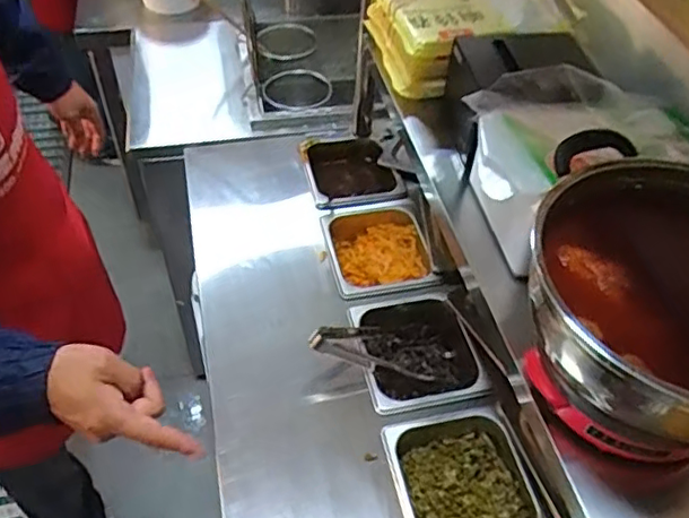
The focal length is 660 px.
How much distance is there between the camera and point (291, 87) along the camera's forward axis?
1319mm

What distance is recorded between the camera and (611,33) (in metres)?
0.895

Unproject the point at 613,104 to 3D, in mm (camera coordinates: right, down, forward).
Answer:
(316, -181, 772)

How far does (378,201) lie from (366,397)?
0.345 metres

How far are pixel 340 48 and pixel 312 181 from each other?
414 millimetres

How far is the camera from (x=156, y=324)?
1.677 meters

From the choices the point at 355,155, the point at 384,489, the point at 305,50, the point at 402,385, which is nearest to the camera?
the point at 384,489

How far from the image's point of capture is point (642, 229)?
0.633m

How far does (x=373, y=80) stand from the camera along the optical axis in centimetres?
114.1

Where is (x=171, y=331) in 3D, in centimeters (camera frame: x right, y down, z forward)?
(-44.6, 18.7, 169.0)

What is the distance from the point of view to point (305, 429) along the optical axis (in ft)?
2.636

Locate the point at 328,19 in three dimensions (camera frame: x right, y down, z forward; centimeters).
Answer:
(-3.5, -50.7, 139.6)

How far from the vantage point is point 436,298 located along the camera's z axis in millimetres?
928

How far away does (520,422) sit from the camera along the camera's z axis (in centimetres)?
79.3

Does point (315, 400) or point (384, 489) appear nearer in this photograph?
point (384, 489)

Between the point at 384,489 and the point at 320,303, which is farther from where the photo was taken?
the point at 320,303

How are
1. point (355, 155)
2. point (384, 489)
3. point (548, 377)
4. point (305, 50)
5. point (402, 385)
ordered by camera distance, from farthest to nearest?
point (305, 50), point (355, 155), point (402, 385), point (384, 489), point (548, 377)

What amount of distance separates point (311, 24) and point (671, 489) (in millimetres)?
1142

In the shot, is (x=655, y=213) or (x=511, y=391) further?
(x=511, y=391)

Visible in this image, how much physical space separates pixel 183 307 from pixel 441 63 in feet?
2.755

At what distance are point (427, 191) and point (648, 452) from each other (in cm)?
56.4

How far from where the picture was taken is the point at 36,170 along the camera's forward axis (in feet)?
2.575

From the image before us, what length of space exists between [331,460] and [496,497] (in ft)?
0.654
